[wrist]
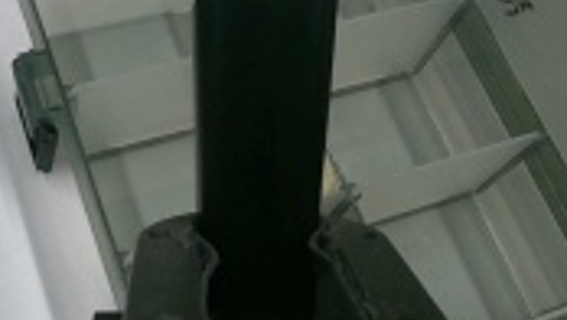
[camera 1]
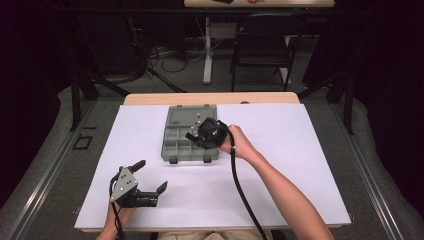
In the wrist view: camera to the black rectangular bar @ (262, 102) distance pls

3.1 in or so.

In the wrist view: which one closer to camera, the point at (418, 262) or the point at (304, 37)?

The closer one is the point at (304, 37).

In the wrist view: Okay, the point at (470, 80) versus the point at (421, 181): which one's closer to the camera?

the point at (421, 181)

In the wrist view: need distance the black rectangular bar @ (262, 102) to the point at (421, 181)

Around 5.3 in, point to point.

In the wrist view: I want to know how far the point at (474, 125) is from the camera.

Roughly 9.9 in from the viewpoint.

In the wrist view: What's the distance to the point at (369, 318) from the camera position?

I'd say 2.9 in.

